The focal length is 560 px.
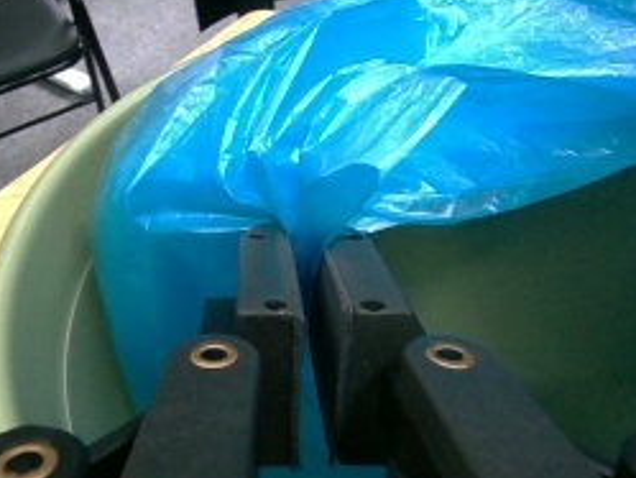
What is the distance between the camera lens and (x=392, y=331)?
0.079m

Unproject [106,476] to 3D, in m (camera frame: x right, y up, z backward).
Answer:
(-0.025, -0.028, -0.061)

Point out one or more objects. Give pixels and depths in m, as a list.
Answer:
- bag (422, 111): 0.109 m

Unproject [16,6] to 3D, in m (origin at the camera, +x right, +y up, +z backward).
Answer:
(-0.628, 0.487, -1.093)

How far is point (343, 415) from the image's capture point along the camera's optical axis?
3.20 inches

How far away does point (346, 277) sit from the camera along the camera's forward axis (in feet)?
0.289

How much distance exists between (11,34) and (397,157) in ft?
3.787

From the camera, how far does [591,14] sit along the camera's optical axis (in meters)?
0.120

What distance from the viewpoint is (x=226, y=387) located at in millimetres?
65

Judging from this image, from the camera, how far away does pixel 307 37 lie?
0.125 m

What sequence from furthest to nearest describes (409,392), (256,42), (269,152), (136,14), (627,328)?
(136,14) > (627,328) > (256,42) > (269,152) > (409,392)

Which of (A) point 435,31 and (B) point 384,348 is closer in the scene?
(B) point 384,348

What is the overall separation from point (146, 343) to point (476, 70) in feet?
0.301

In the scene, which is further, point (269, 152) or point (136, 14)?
point (136, 14)

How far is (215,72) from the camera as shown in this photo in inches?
4.83

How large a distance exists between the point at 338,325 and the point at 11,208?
444 millimetres

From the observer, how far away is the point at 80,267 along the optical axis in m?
0.165

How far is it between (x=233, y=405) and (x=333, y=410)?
26mm
